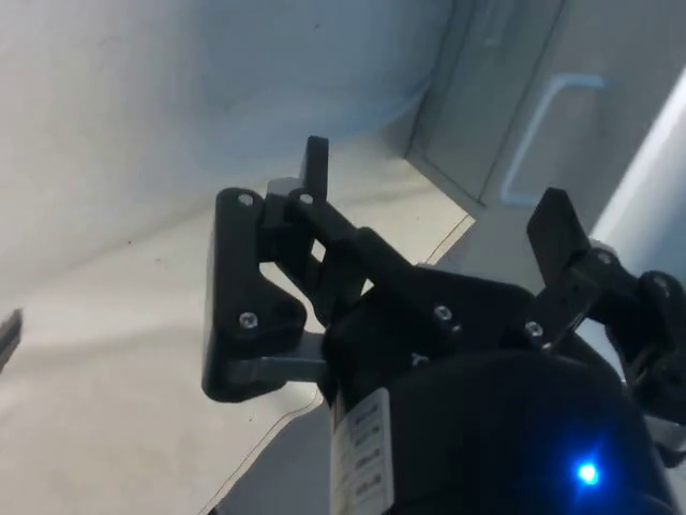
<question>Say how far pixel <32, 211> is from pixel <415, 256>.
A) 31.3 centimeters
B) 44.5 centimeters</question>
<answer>B) 44.5 centimeters</answer>
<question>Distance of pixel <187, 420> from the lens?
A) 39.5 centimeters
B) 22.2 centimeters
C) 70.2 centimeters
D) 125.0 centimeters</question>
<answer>C) 70.2 centimeters</answer>
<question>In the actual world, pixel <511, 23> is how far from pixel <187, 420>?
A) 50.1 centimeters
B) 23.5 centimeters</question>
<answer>A) 50.1 centimeters</answer>
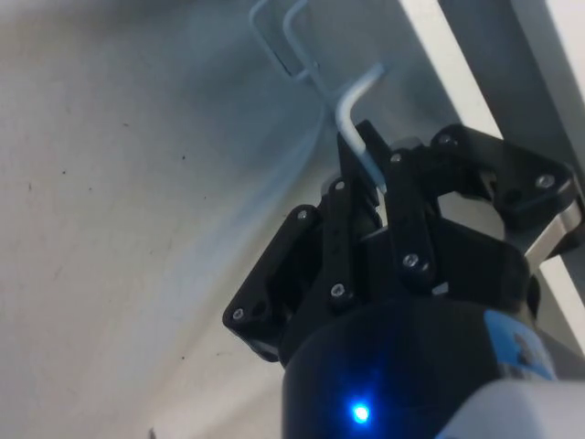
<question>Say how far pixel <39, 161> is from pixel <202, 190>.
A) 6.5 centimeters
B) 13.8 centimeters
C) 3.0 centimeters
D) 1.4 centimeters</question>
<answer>B) 13.8 centimeters</answer>
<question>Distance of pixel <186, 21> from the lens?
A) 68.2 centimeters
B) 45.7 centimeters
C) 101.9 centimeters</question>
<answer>B) 45.7 centimeters</answer>
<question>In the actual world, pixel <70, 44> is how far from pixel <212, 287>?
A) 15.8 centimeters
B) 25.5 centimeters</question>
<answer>B) 25.5 centimeters</answer>
